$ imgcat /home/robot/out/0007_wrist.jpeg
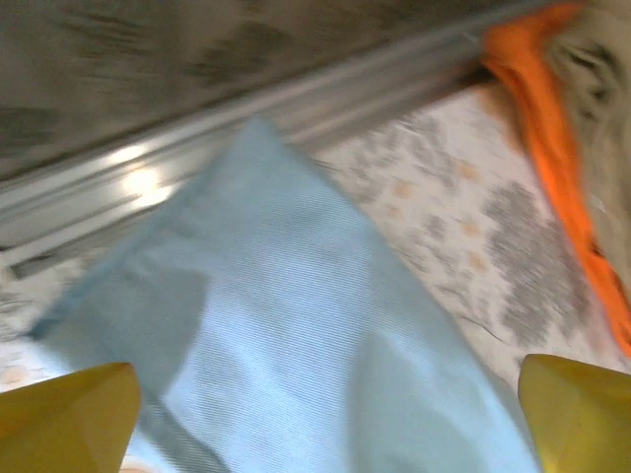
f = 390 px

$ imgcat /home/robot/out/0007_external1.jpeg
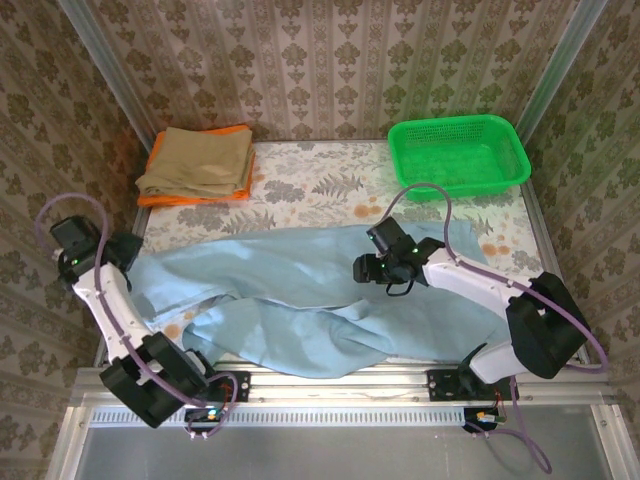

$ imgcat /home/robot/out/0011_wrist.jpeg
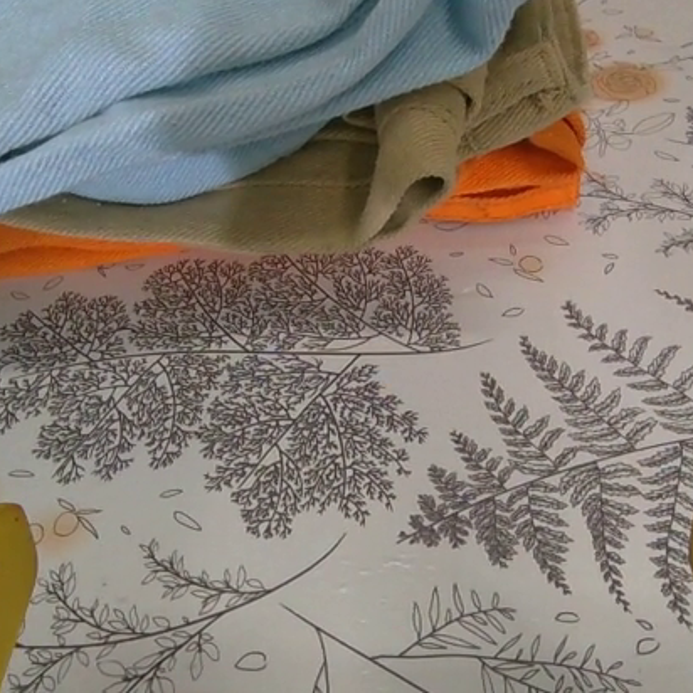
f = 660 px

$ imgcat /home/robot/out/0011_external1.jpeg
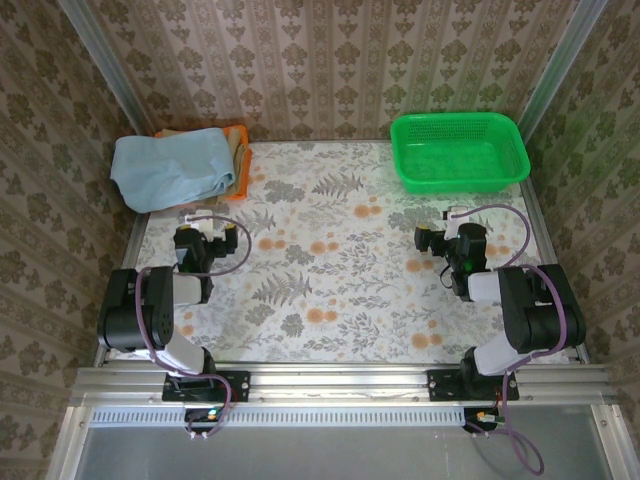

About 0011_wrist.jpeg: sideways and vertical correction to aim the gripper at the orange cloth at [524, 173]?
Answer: right by 55 millimetres and up by 14 millimetres
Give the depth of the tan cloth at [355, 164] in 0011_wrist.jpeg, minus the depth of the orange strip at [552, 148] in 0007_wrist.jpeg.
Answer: -130 millimetres
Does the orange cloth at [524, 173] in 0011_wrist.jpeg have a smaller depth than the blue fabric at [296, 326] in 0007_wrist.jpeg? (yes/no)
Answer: yes
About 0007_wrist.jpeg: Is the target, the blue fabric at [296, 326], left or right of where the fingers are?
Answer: left
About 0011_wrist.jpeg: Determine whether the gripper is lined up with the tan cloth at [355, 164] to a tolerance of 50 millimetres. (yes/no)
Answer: yes
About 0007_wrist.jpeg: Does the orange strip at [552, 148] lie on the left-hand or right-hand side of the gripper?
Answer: right
